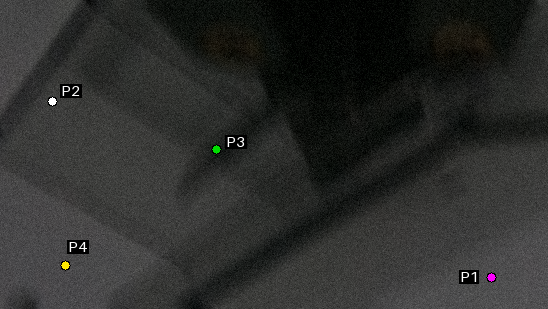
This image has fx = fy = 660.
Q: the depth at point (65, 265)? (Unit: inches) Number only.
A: 14.3
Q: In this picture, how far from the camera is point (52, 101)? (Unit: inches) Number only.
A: 10.8
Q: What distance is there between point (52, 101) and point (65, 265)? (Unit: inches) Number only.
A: 4.7
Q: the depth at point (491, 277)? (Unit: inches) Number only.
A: 11.0
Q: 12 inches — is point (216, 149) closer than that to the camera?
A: Yes.
